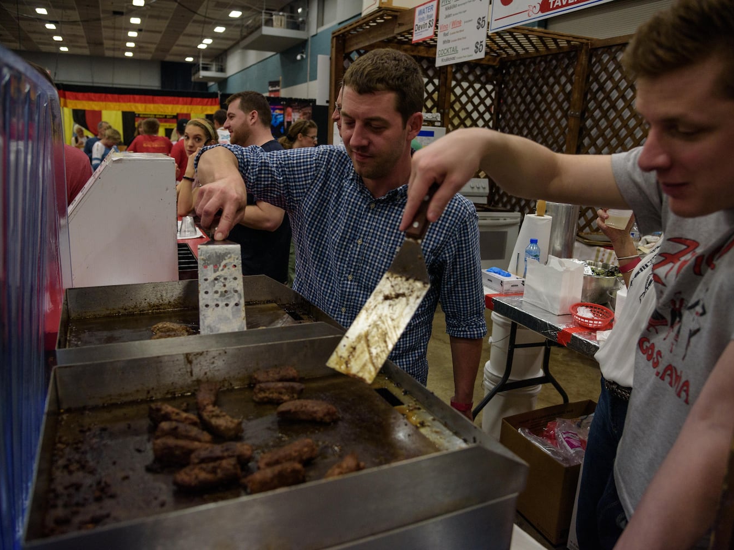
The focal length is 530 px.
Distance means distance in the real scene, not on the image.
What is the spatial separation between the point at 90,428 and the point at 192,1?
1304 cm

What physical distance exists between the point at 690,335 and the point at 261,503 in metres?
0.69

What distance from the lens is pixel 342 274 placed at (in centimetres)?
180

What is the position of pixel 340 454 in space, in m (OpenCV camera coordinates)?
(-0.05, 0.33, 0.97)

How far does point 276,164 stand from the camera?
1.92 meters

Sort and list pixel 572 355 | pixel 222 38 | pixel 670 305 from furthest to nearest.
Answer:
pixel 222 38, pixel 572 355, pixel 670 305

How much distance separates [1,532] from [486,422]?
2874 mm

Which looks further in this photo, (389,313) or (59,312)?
(59,312)

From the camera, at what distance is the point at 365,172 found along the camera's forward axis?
1.75 meters

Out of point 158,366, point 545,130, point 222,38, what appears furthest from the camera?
point 222,38

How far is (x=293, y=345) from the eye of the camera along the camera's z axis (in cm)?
123

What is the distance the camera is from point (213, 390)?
3.65 feet

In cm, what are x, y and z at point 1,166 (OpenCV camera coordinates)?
(-49, -15, 72)

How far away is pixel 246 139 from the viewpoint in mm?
4022

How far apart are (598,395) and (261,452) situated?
11.9 feet

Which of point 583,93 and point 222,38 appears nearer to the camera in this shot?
point 583,93

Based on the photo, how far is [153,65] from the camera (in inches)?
857

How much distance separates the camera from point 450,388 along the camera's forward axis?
151 inches

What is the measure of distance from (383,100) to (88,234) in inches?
49.5

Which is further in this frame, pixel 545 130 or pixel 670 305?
pixel 545 130

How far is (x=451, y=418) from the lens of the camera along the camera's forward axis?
99 cm

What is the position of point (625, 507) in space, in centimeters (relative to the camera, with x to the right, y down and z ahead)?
(50, 45, 101)

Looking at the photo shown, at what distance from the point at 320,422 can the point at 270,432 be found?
0.32 ft
